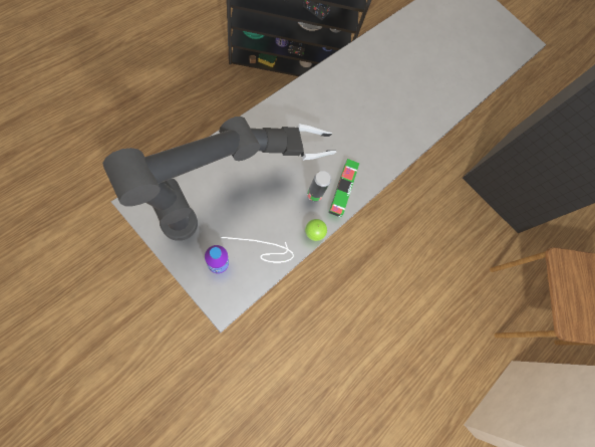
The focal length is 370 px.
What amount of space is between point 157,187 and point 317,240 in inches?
21.56

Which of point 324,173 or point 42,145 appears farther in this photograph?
point 42,145

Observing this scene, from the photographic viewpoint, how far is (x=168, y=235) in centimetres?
110.4

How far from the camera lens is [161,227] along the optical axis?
1.11 m

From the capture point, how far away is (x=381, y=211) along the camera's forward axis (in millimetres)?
2226

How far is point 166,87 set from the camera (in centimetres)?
226.5

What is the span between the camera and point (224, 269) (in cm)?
110.3

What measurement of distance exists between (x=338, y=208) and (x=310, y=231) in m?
0.13

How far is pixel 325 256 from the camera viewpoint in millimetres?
2086

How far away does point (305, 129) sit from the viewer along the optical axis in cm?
115.3

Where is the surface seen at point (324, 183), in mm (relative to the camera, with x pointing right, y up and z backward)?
(83, 121, -1121)

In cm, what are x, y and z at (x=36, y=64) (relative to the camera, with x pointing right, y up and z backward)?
(-152.5, 92.6, -218.4)

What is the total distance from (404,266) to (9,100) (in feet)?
7.96

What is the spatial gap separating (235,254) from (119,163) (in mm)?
487

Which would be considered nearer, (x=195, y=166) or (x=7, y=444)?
(x=195, y=166)

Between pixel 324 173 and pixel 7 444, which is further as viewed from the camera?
pixel 7 444

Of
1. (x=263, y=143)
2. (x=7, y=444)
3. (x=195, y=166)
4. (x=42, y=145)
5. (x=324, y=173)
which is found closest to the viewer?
(x=195, y=166)

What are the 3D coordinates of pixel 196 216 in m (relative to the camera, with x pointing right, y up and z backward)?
(-0.310, 0.021, -1.135)

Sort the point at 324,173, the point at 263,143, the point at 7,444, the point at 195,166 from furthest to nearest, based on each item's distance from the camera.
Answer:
1. the point at 7,444
2. the point at 324,173
3. the point at 263,143
4. the point at 195,166

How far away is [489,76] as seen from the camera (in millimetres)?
1537

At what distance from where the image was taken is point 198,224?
1.16 metres

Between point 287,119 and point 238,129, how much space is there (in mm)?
368

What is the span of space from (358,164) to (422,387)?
4.402 ft
